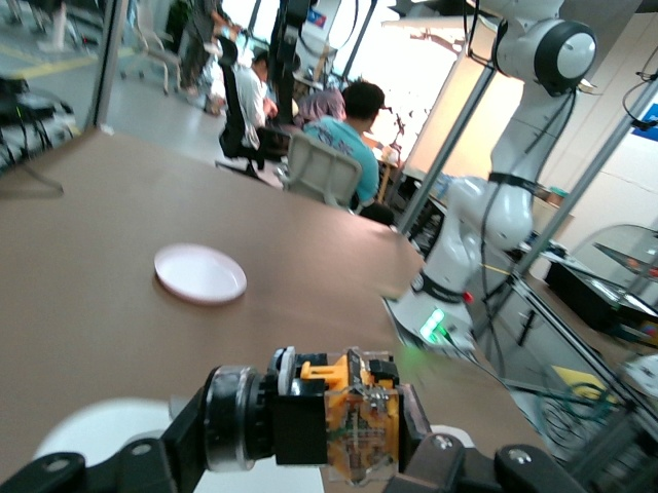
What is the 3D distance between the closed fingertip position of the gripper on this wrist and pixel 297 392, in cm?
3.9

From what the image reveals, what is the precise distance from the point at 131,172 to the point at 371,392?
1229mm

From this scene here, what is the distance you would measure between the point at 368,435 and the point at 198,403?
60 mm

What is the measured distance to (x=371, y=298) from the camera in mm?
1089

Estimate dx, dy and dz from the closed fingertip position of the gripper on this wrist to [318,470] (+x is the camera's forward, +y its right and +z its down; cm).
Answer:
(39.7, -1.0, 25.0)

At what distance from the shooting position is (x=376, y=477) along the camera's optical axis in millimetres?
133

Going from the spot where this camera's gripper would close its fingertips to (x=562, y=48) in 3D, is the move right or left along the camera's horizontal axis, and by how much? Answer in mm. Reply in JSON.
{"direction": "right", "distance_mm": 413}

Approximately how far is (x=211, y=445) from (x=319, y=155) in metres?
2.173

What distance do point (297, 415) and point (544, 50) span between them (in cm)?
80.8

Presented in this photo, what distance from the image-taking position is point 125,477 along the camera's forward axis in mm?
98

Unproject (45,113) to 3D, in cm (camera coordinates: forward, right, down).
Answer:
(121.7, -88.3, -42.5)

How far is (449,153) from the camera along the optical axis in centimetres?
157.6

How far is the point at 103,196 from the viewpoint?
3.206 feet

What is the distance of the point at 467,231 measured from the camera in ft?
3.093

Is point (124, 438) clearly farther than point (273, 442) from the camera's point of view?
Yes

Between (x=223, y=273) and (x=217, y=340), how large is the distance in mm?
216

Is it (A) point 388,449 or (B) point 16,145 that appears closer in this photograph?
(A) point 388,449

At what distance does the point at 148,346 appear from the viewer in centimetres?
63.4

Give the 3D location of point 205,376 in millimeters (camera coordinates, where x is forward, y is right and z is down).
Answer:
(629, -201, 199)

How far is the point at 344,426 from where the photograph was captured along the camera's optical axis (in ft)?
0.419

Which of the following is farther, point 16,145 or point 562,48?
point 16,145

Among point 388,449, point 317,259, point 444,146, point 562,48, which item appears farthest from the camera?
point 444,146

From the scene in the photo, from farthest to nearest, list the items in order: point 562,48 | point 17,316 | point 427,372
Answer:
point 427,372 > point 562,48 > point 17,316

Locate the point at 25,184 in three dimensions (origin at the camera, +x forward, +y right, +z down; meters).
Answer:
(0.886, -0.689, -0.150)

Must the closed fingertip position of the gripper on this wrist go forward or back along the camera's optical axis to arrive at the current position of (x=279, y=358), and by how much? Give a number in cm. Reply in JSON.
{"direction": "back", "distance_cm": 1.8}

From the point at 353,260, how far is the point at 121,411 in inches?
33.10

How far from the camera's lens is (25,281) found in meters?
0.644
